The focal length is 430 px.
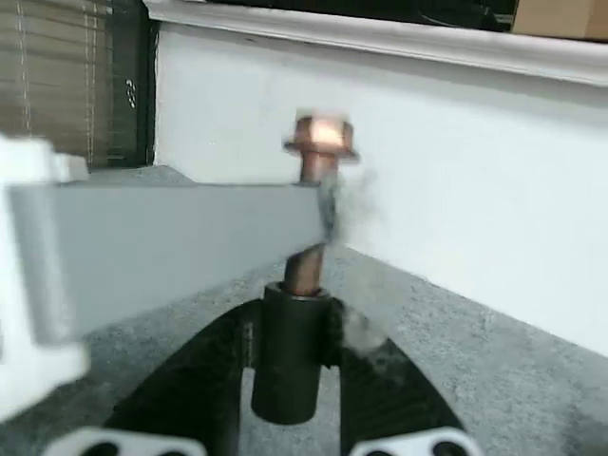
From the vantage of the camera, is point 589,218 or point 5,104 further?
point 5,104

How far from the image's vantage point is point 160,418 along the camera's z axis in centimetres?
7.7

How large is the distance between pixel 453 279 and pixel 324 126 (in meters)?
0.39

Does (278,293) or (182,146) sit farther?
(182,146)

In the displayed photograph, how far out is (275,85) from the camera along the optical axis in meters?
0.56

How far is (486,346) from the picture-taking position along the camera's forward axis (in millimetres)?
392

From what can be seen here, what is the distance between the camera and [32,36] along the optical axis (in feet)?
1.84

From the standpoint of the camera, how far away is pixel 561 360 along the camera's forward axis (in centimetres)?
38.8

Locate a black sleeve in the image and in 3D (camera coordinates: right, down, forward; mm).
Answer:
(287,385), at (-8, 44, 122)

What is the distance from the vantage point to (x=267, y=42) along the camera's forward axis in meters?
0.56

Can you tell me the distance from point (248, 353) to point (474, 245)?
0.39 meters

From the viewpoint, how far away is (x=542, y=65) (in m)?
0.37

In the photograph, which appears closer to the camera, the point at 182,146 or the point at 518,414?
the point at 518,414

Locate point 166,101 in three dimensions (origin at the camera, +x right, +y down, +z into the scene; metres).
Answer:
(-0.239, -0.206, 0.695)

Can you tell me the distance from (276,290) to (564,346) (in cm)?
39.1

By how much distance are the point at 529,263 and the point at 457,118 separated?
164 millimetres

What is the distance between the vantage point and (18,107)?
0.58 metres

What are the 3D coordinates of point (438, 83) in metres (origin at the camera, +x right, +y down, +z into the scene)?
(0.128, -0.151, 0.445)
